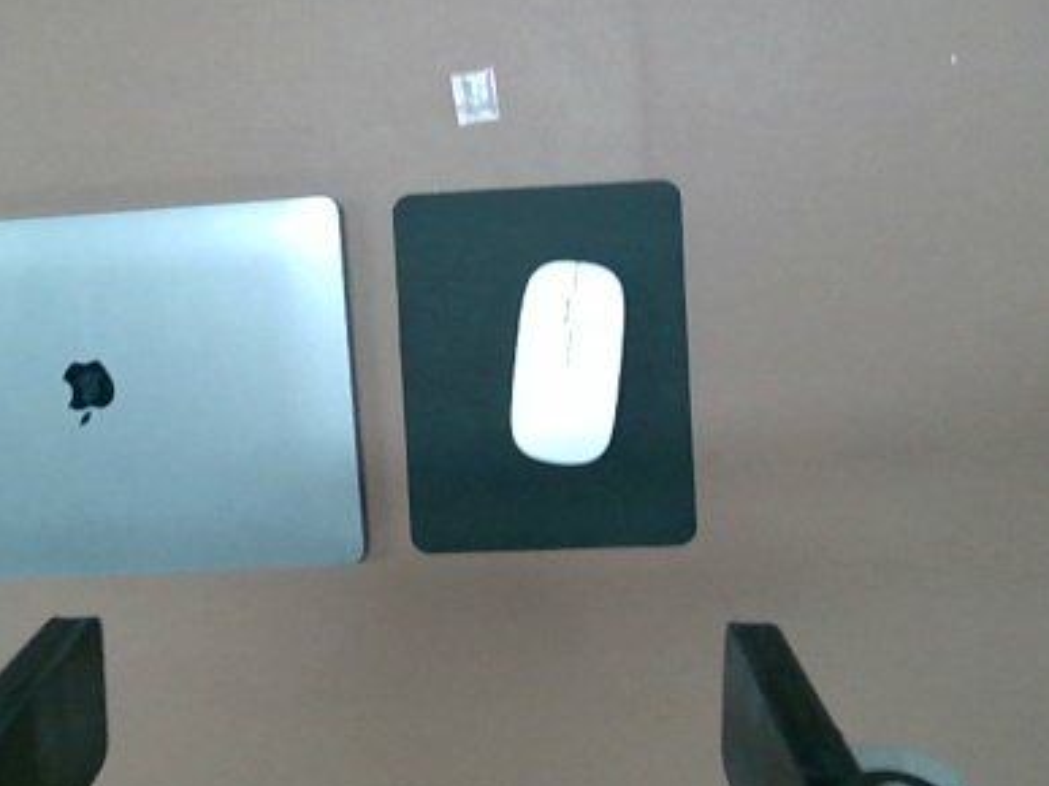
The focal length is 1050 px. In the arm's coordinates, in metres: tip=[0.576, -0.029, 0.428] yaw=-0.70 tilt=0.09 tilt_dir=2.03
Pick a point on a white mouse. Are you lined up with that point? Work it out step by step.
White mouse: at (573, 299)
Spot straight below the gripper: (532, 321)
Gap right in the image ≈ 0.023 m
Gap up in the image ≈ 0.013 m
Image right, in the arm's axes = (cos(yaw), sin(yaw)) = (cos(-0.70), sin(-0.70)) = (0.765, -0.644)
Image up, in the arm's axes = (-sin(yaw), cos(yaw)) = (0.644, 0.765)
Move = gap right * image right + gap up * image up = 0.023 * (0.765, -0.644) + 0.013 * (0.644, 0.765) = (0.026, -0.005) m
Target = tip + move = (0.576, -0.029) + (0.026, -0.005) = (0.602, -0.034) m
Distance to move = sqrt(0.026^2 + (-0.005)^2) = 0.026 m
Lined up (within 0.02 m)? 0.026 >= 0.02, so no
